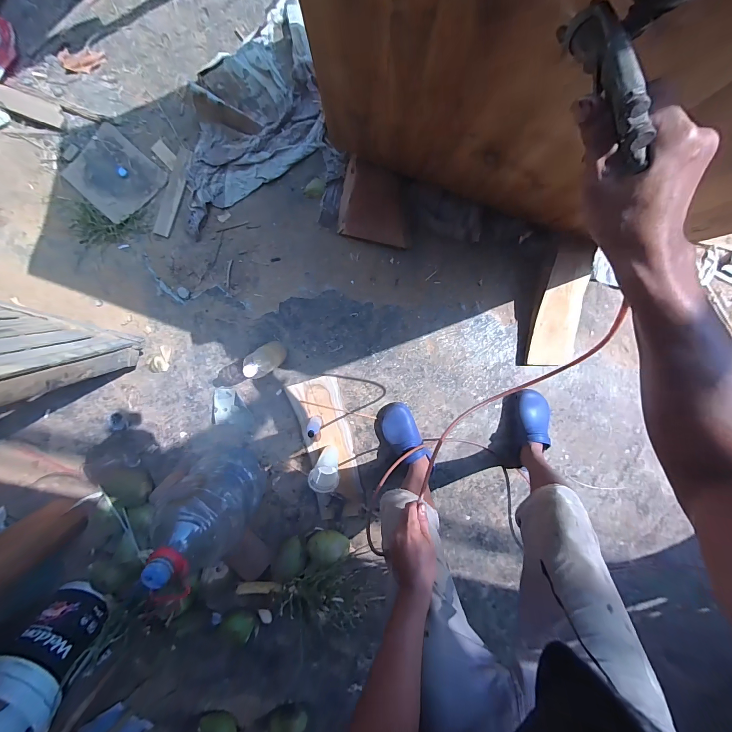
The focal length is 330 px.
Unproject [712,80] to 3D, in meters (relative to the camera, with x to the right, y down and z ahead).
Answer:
(0.438, -0.361, 0.418)

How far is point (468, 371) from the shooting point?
3.528 ft

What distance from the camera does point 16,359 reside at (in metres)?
0.704

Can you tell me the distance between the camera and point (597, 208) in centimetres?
28.0

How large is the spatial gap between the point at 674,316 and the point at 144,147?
1.381 metres

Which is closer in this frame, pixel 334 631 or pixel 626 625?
pixel 626 625

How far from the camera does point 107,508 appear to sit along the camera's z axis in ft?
3.561

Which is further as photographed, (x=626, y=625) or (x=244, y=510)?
(x=244, y=510)

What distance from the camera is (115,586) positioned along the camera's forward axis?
48.29 inches

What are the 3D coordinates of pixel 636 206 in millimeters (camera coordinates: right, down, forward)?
(212, -125, 259)

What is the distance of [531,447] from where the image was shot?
39.01 inches

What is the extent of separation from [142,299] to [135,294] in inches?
0.98

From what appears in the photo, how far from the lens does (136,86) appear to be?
39.59 inches

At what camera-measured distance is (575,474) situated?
112.1cm

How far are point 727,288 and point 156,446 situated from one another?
198.2 cm

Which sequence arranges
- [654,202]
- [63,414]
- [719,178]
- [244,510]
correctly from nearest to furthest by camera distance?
[654,202], [719,178], [244,510], [63,414]

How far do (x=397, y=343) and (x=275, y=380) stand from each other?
417mm

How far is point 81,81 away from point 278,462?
1.330 m

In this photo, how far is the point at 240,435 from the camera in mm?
1129

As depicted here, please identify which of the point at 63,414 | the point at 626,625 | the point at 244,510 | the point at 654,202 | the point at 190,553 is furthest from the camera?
the point at 63,414

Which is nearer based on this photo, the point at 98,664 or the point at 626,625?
the point at 626,625

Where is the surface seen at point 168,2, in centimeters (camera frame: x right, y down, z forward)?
(-57.0, -104.6, 95.1)

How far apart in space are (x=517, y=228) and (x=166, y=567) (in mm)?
1331
